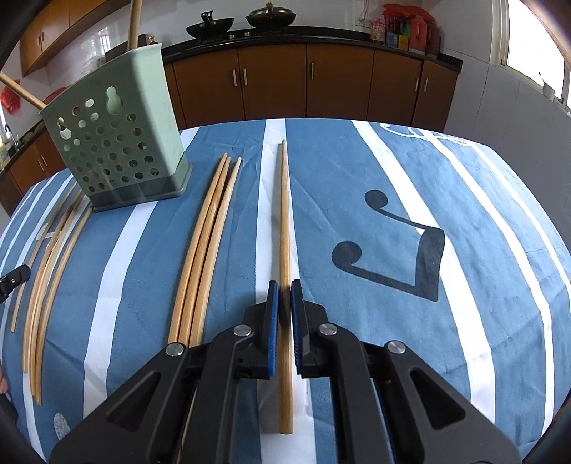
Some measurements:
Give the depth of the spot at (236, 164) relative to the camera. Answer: approximately 20.9 cm
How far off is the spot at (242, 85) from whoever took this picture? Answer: approximately 101.9 cm
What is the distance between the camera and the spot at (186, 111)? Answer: approximately 107.7 cm
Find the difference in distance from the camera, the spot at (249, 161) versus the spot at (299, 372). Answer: approximately 15.4 cm
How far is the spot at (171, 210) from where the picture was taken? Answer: approximately 17.7 cm
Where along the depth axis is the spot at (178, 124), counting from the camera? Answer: approximately 112.7 cm
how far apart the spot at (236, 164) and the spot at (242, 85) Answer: approximately 112.0 cm
